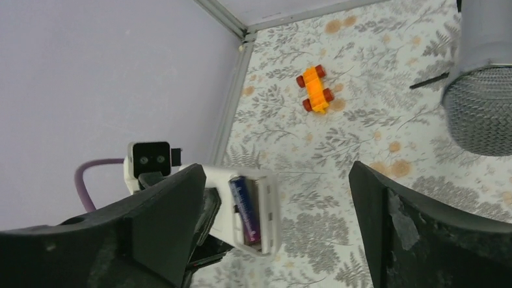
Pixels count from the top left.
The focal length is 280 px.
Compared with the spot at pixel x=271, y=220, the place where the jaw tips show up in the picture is higher.
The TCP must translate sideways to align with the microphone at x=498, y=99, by 10.6 centimeters to the right.
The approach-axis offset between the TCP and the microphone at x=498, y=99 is 1.7 centimeters.
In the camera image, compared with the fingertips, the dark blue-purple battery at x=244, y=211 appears lower.
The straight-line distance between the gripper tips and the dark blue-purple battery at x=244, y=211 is 4.7 centimeters.
